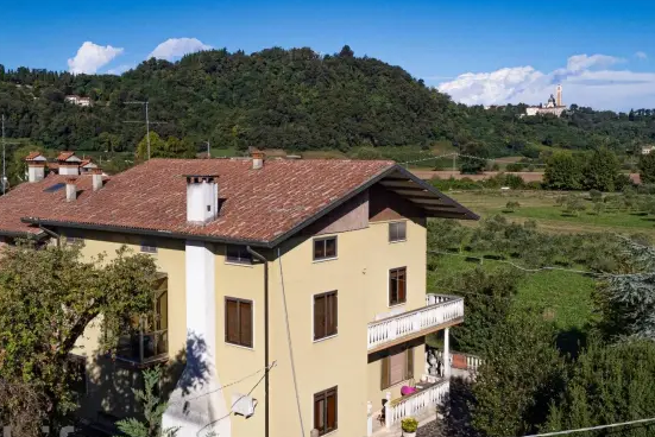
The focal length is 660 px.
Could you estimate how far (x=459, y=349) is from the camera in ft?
84.7

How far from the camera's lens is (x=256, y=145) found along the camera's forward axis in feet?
263

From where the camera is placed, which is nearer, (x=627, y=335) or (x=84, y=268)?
(x=84, y=268)

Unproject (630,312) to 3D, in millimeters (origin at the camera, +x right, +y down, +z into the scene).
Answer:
(8239, 2569, 17772)

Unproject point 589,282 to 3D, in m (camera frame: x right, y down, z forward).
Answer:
(16.84, 4.10, 42.15)

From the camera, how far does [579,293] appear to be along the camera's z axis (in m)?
39.2

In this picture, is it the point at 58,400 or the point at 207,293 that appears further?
the point at 207,293

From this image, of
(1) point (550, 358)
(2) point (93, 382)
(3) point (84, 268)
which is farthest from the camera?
(2) point (93, 382)

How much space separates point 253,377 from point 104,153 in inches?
2676

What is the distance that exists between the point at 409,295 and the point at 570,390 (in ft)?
29.3

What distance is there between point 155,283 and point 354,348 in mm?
5572

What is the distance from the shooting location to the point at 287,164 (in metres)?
19.8

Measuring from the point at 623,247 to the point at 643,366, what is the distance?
1076 cm

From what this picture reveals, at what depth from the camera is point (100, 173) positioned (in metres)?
22.2

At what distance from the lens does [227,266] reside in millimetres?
16165

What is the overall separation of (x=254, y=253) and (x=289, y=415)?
4213mm

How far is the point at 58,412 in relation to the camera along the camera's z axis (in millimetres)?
13597

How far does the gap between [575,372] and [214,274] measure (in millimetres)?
8644

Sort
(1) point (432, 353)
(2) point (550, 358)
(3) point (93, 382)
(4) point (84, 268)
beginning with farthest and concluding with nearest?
(1) point (432, 353)
(3) point (93, 382)
(2) point (550, 358)
(4) point (84, 268)

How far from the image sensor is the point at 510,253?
4927cm

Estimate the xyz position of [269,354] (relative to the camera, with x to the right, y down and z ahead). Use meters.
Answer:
(-1.37, 3.21, 15.47)

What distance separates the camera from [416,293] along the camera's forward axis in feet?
71.0
